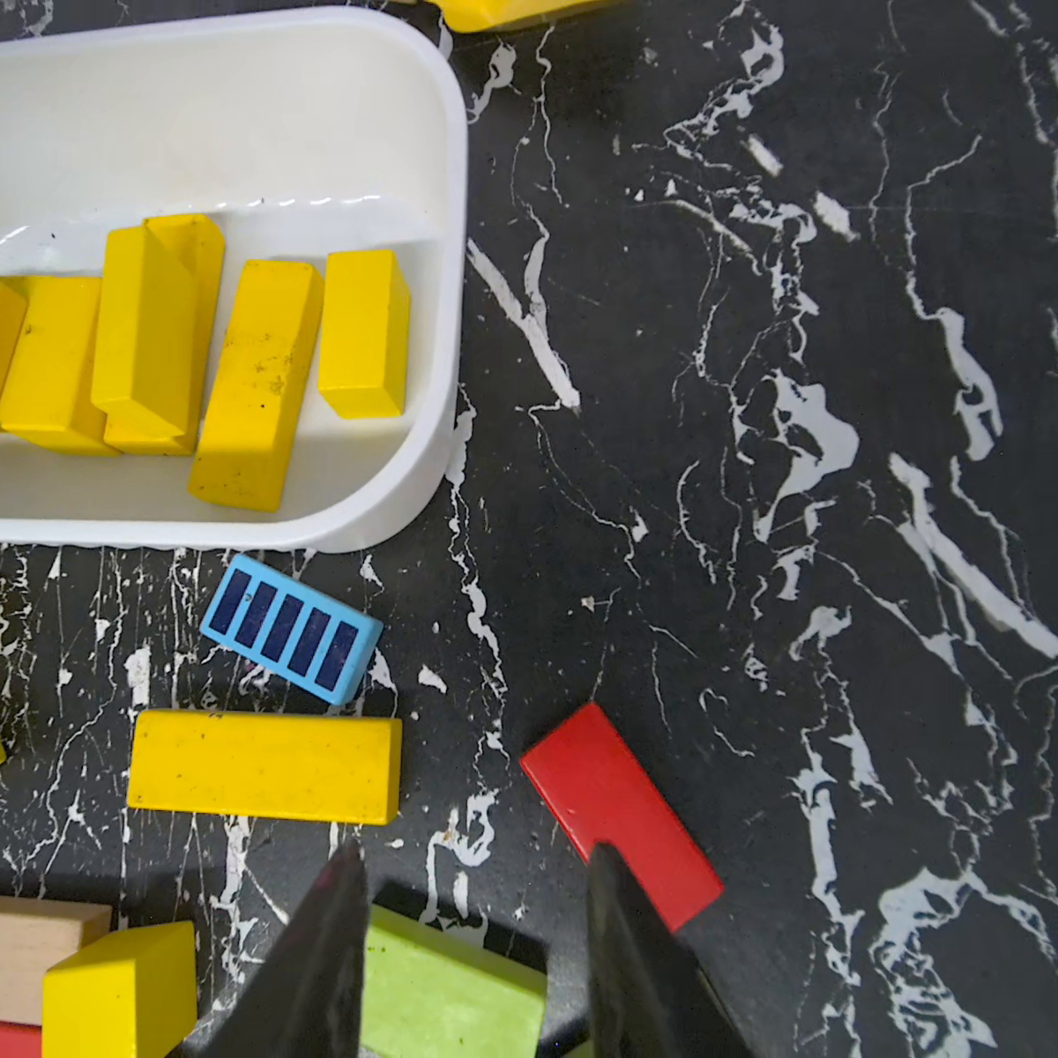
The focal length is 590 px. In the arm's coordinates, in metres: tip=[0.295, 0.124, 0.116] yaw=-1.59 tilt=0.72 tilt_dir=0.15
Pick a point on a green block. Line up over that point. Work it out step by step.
Green block: pixel (449, 994)
Going straight down, the gripper lands at: (527, 783)
Gap right in the picture: about -0.023 m
Gap up in the picture: about -0.053 m
Picture right, in the arm's axes = (cos(yaw), sin(yaw)) = (cos(-1.59), sin(-1.59)) = (-0.019, -1.000)
Picture up, in the arm's axes = (-sin(yaw), cos(yaw)) = (1.000, -0.019)
Move = gap right * picture right + gap up * picture up = -0.023 * (-0.019, -1.000) + (-0.053) * (1.000, -0.019) = (-0.053, 0.024) m
Goal = tip + move = (0.295, 0.124) + (-0.053, 0.024) = (0.242, 0.148) m
Length of the move = sqrt((-0.053)^2 + 0.024^2) = 0.058 m
Already lined up (within 0.02 m)? 0.058 >= 0.02, so no
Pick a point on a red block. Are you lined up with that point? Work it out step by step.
Red block: pixel (618, 810)
Going straight down, the gripper lands at: (527, 783)
Gap right in the picture: about 0.028 m
Gap up in the picture: about -0.005 m
Picture right, in the arm's axes = (cos(yaw), sin(yaw)) = (cos(-1.59), sin(-1.59)) = (-0.019, -1.000)
Picture up, in the arm's axes = (-sin(yaw), cos(yaw)) = (1.000, -0.019)
Move = gap right * picture right + gap up * picture up = 0.028 * (-0.019, -1.000) + (-0.005) * (1.000, -0.019) = (-0.006, -0.028) m
Goal = tip + move = (0.295, 0.124) + (-0.006, -0.028) = (0.289, 0.096) m
Length of the move = sqrt((-0.006)^2 + (-0.028)^2) = 0.029 m
Lined up (within 0.02 m)? 0.029 >= 0.02, so no
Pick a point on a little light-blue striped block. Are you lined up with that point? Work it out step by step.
Little light-blue striped block: pixel (292, 629)
Going straight down, the gripper lands at: (527, 783)
Gap right in the picture: about -0.079 m
Gap up in the picture: about 0.045 m
Picture right, in the arm's axes = (cos(yaw), sin(yaw)) = (cos(-1.59), sin(-1.59)) = (-0.019, -1.000)
Picture up, in the arm's axes = (-sin(yaw), cos(yaw)) = (1.000, -0.019)
Move = gap right * picture right + gap up * picture up = -0.079 * (-0.019, -1.000) + 0.045 * (1.000, -0.019) = (0.047, 0.078) m
Goal = tip + move = (0.295, 0.124) + (0.047, 0.078) = (0.342, 0.202) m
Length of the move = sqrt(0.047^2 + 0.078^2) = 0.091 m
Lined up (within 0.02 m)? 0.091 >= 0.02, so no
